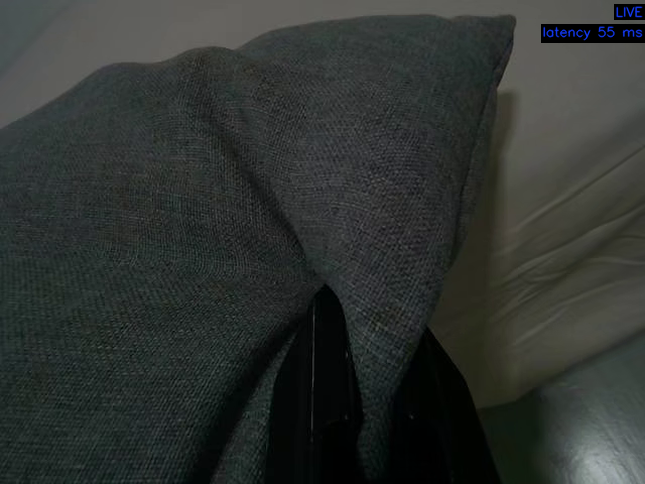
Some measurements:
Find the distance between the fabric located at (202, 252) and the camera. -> 10.2 cm
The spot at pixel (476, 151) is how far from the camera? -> 10.8 cm
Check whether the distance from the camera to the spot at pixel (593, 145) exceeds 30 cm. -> no
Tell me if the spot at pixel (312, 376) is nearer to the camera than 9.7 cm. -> yes
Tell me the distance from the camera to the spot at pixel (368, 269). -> 7.8 cm
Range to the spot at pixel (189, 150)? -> 11.6 cm
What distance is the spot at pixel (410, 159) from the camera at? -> 9.1 cm
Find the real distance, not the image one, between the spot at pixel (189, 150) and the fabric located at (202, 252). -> 3.2 cm
